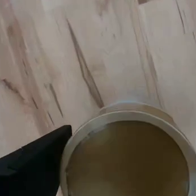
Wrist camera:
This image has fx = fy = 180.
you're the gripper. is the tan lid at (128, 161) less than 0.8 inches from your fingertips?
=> Nope
